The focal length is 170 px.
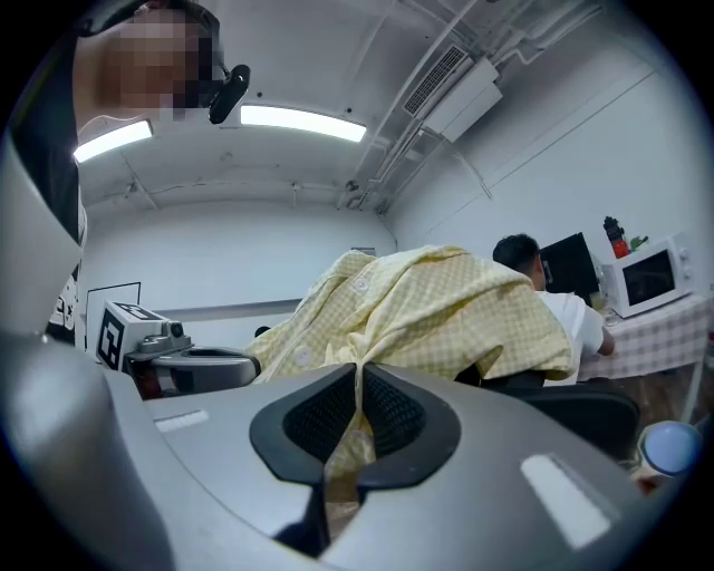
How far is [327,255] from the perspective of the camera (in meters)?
2.553

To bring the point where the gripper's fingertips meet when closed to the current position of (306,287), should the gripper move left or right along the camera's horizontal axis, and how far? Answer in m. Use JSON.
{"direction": "left", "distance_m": 0.728}

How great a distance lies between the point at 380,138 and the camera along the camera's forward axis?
6.036ft

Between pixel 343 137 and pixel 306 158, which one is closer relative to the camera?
pixel 343 137

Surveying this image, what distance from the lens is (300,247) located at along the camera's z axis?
7.921ft

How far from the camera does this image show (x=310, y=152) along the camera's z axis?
6.492ft

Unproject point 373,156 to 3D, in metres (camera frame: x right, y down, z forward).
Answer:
(0.216, -1.875, 2.183)

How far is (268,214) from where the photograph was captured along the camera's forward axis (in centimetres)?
234.0

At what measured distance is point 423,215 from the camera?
2488 millimetres

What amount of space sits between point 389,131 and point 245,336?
3.378 metres

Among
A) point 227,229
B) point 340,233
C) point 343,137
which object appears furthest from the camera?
point 340,233

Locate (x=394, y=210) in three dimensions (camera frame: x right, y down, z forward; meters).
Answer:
(0.687, -1.383, 3.070)

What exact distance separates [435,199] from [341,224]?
1565mm

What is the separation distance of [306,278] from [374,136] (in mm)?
2054

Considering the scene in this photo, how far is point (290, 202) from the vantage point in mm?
2550

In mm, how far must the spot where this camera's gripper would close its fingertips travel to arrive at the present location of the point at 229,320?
2403

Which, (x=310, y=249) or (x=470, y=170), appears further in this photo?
(x=310, y=249)

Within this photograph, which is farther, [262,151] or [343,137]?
[262,151]

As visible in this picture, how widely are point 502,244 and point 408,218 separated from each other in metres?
2.459

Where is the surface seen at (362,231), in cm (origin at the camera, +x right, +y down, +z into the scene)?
(6.0, -90.8, 295.3)

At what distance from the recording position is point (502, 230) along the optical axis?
1484mm

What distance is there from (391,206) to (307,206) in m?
1.599

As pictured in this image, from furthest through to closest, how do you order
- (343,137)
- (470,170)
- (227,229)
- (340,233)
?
(340,233) → (227,229) → (470,170) → (343,137)

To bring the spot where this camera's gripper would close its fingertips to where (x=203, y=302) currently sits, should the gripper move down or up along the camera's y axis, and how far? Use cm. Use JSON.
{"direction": "down", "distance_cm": 21.2}

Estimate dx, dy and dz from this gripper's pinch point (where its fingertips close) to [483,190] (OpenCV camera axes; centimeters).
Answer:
(147.7, -113.5, 146.8)

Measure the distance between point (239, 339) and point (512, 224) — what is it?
3.430 m

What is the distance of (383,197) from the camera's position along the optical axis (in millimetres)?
2973
